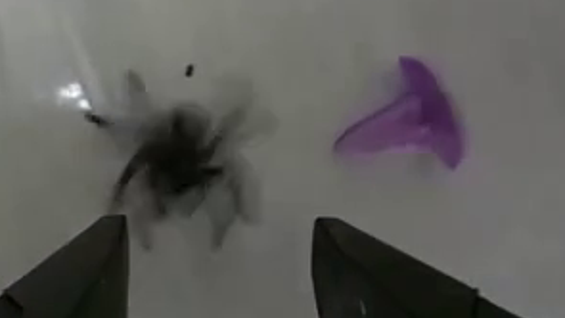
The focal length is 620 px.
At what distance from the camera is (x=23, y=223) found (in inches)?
4.17

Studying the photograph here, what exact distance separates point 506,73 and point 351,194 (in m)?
0.045

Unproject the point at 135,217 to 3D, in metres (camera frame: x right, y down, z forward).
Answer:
(-0.028, 0.011, 0.113)

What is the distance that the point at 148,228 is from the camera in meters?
0.114

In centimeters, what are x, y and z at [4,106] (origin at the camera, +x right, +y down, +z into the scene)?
(-5.0, -0.9, 10.5)

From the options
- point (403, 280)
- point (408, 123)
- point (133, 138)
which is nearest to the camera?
point (403, 280)

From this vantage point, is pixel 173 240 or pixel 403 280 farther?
pixel 173 240

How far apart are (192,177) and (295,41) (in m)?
0.035

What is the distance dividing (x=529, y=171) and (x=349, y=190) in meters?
0.043

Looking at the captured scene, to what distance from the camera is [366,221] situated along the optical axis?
132 millimetres

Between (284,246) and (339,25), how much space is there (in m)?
0.046

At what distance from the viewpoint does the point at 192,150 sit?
11.8 cm

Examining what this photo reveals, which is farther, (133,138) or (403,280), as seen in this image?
(133,138)

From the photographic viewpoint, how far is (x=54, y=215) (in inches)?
4.25

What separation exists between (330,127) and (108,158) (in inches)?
1.78

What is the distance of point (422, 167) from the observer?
5.39 inches

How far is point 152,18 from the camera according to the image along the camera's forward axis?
0.115 metres

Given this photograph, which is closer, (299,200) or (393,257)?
(393,257)

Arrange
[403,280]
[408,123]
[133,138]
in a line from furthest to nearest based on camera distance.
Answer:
[408,123], [133,138], [403,280]

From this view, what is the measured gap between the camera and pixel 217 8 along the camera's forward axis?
12.0 cm

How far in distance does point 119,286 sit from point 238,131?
4.3 centimetres

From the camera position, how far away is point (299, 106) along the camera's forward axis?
0.127m

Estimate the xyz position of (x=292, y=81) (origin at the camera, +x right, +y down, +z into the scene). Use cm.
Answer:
(0.1, -1.6, 12.6)
